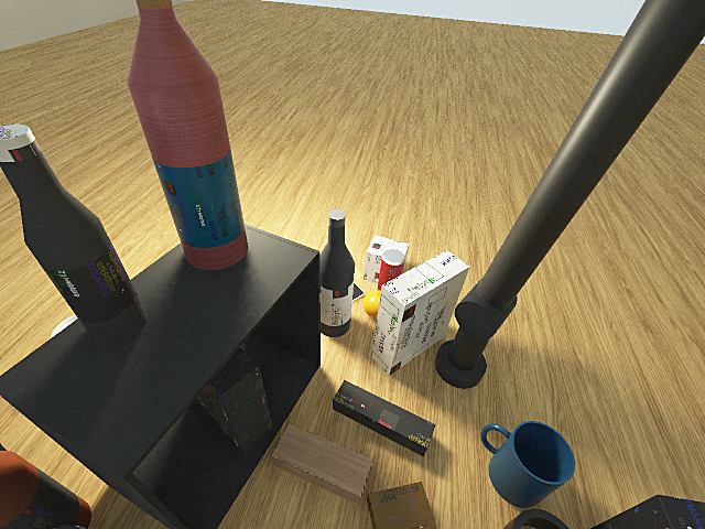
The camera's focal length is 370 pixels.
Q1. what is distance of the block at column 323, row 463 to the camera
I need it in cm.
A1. 58.1

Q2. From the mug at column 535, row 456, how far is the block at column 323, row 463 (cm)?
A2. 35.9

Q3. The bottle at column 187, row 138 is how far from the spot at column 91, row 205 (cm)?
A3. 96.6

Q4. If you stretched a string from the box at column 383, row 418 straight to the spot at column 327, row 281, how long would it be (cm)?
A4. 26.3

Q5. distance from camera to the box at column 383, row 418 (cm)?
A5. 64.4

